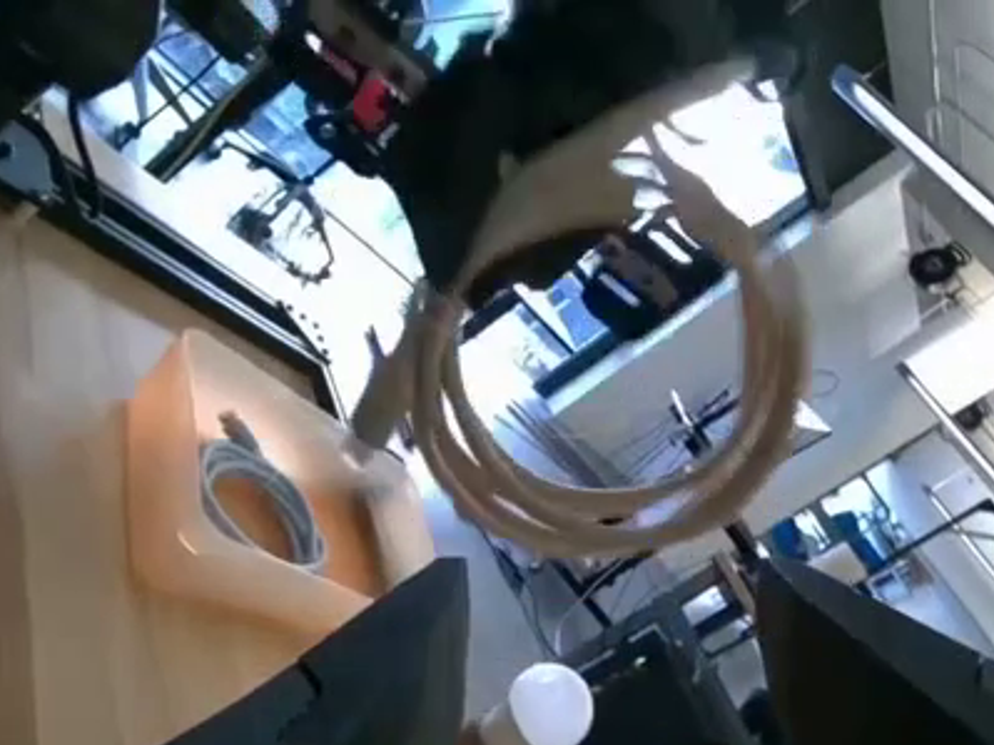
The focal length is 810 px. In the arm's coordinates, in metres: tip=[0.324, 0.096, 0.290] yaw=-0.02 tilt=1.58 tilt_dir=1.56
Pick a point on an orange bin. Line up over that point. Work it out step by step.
Orange bin: at (185, 539)
Going straight down, the gripper lands: below the image
Gap right in the image ~ -0.028 m
Gap up in the image ~ 0.315 m
Image right, in the arm's axes = (cos(yaw), sin(yaw)) = (cos(-0.02), sin(-0.02)) = (1.000, -0.020)
Image up, in the arm's axes = (-sin(yaw), cos(yaw)) = (0.020, 1.000)
Move = gap right * image right + gap up * image up = -0.028 * (1.000, -0.020) + 0.315 * (0.020, 1.000) = (-0.022, 0.316) m
Target = tip + move = (0.324, 0.096) + (-0.022, 0.316) = (0.302, 0.412) m
Length of the move = sqrt((-0.022)**2 + 0.316**2) = 0.317 m
Lined up to begin with (within 0.02 m)? 0.317 >= 0.02, so no
